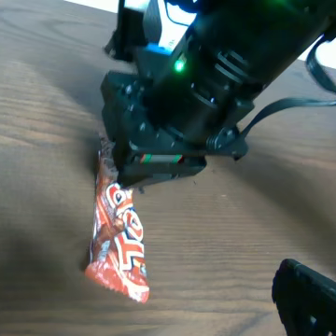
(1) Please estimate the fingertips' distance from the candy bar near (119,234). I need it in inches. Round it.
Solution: 6
